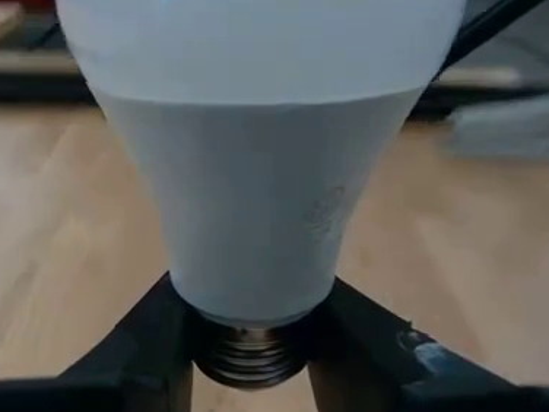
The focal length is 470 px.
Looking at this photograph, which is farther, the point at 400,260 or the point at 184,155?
the point at 400,260

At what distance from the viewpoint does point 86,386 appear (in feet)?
0.115

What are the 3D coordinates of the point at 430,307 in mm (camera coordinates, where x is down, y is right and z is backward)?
(60, 90, -294)

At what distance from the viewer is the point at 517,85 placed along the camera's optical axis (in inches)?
22.42

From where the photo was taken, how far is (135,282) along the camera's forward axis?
0.281m

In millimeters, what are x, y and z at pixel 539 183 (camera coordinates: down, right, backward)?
(-19, 222, -434)

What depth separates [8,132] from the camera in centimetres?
42.0

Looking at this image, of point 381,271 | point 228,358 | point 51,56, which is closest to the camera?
point 228,358

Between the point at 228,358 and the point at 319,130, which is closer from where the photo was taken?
the point at 319,130

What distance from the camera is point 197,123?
5.6 cm

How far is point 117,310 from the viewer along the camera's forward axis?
260 mm

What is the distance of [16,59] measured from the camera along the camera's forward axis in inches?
22.02

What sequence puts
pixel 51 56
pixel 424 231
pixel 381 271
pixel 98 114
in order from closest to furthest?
pixel 381 271 → pixel 424 231 → pixel 98 114 → pixel 51 56

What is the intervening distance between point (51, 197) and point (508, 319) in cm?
31.6

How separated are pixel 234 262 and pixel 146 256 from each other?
24.3cm

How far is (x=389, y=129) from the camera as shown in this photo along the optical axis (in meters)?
0.066

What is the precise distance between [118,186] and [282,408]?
8.61 inches

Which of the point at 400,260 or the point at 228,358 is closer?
the point at 228,358

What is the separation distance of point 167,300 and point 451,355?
0.047 meters

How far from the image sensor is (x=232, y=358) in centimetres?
8.4

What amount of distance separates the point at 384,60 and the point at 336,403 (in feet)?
0.188

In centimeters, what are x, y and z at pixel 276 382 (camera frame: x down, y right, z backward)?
(3.2, 0.0, -8.7)

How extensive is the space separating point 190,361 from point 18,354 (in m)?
0.205
